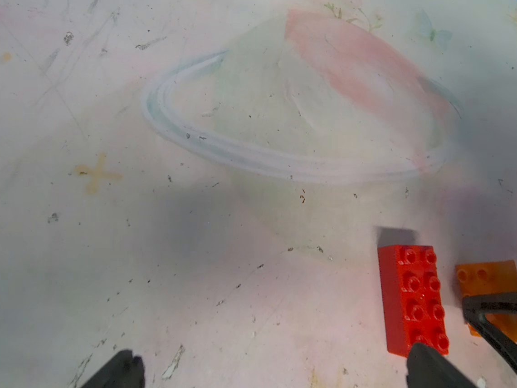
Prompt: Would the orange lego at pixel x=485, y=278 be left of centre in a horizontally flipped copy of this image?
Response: yes

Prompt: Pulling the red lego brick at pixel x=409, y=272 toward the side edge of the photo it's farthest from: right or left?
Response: left

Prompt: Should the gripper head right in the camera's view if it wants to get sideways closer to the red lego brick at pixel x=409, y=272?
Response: yes

